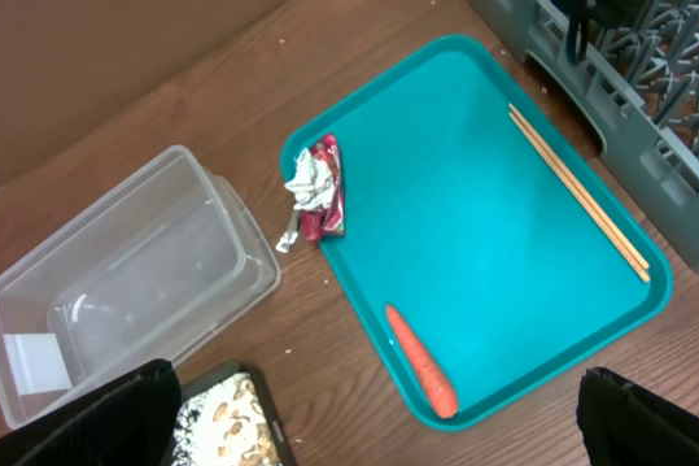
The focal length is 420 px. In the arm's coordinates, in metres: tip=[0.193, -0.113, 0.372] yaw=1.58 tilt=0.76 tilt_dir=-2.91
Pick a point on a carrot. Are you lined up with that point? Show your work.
Carrot: pixel (437, 388)
Where the gripper would land if lowered straight down: (452, 364)
Gap right in the image ≈ -0.014 m
Gap up in the image ≈ -0.024 m
Image right, in the arm's axes = (cos(yaw), sin(yaw)) = (cos(1.58), sin(1.58)) = (-0.009, 1.000)
Image up, in the arm's axes = (-sin(yaw), cos(yaw)) = (-1.000, -0.009)
Move = gap right × image right + gap up × image up = -0.014 × (-0.009, 1.000) + (-0.024) × (-1.000, -0.009) = (0.024, -0.014) m
Goal = tip + move = (0.193, -0.113) + (0.024, -0.014) = (0.217, -0.127) m
Distance to move = √(0.024² + (-0.014)²) = 0.028 m
Lined up (within 0.02 m)? 0.028 ≥ 0.02, so no
